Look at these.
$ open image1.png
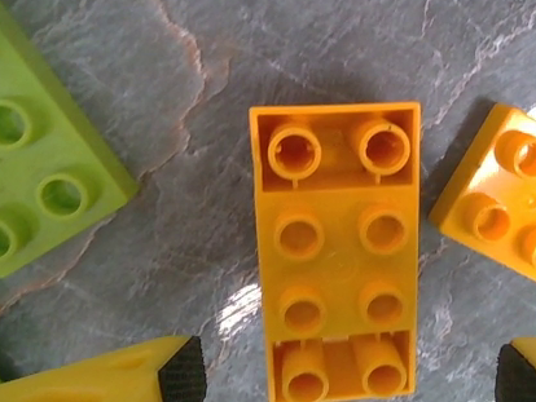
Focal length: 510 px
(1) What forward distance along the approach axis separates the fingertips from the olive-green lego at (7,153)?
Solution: 1.7 centimeters
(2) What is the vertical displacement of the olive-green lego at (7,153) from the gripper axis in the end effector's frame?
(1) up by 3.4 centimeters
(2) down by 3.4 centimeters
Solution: 1
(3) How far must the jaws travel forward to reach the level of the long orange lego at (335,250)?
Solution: 1.3 centimeters
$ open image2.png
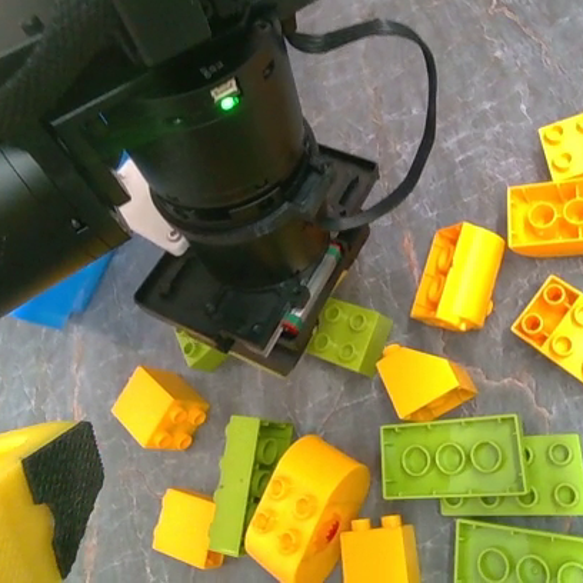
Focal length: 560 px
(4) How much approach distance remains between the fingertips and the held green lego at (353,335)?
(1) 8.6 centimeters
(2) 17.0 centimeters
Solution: 2
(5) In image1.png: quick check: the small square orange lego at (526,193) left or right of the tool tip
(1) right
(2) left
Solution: 1
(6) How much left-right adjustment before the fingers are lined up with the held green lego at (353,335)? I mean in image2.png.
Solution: left by 0.9 centimeters
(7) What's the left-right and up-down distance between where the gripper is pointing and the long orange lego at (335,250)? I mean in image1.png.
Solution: left by 0.3 centimeters, then up by 1.6 centimeters
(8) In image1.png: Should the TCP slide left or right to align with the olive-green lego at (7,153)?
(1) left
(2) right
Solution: 1
